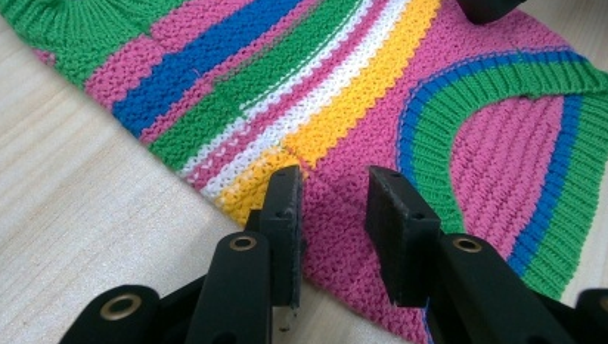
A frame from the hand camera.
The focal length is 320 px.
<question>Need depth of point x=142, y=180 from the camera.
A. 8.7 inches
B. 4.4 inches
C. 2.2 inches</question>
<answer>B</answer>
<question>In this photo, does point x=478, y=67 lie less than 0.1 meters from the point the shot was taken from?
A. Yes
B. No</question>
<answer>B</answer>
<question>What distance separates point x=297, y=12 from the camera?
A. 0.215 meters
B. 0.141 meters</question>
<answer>B</answer>
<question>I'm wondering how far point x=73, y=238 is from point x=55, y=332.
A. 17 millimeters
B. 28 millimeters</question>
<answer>B</answer>
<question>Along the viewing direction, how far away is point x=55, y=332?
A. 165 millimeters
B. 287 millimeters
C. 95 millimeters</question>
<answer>C</answer>
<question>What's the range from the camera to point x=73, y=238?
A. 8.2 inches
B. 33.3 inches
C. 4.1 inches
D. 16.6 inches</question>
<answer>C</answer>
